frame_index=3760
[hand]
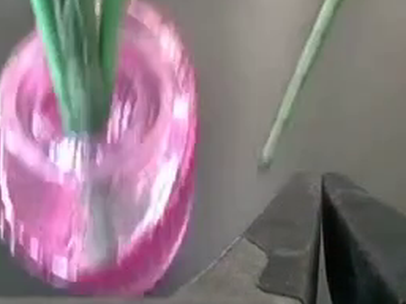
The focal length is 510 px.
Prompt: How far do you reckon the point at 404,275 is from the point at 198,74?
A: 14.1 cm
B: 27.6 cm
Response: A: 14.1 cm

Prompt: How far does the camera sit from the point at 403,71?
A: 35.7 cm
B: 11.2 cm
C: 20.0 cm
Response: C: 20.0 cm

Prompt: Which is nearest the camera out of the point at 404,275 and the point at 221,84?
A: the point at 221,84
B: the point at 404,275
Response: B: the point at 404,275

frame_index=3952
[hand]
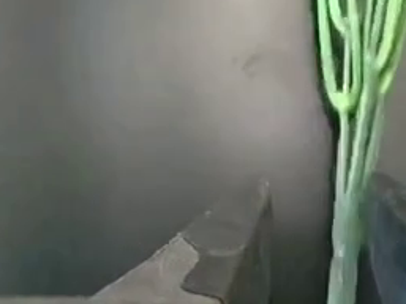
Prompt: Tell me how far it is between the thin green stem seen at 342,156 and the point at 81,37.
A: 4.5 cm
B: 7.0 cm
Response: B: 7.0 cm

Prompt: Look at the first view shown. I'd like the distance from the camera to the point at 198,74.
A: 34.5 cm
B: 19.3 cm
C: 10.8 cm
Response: B: 19.3 cm

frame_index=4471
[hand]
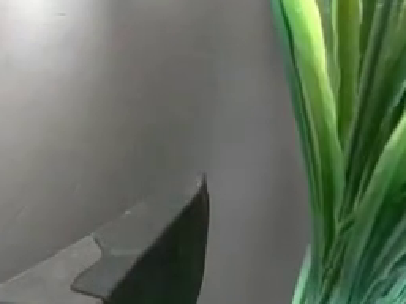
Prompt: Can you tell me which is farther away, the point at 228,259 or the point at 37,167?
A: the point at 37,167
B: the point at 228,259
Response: A: the point at 37,167

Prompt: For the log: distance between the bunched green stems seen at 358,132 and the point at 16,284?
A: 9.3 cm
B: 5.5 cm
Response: B: 5.5 cm

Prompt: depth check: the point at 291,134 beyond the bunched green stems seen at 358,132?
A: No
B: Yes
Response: B: Yes

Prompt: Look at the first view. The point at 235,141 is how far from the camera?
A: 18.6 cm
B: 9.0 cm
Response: A: 18.6 cm

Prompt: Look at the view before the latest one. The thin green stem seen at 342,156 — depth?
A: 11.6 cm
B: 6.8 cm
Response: A: 11.6 cm

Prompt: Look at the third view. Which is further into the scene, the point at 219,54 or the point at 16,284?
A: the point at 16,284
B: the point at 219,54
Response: B: the point at 219,54

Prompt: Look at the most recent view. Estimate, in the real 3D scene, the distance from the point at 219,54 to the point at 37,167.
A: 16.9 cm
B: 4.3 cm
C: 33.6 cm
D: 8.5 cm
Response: A: 16.9 cm

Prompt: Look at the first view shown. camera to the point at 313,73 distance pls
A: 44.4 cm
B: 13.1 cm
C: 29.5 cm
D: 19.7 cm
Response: D: 19.7 cm

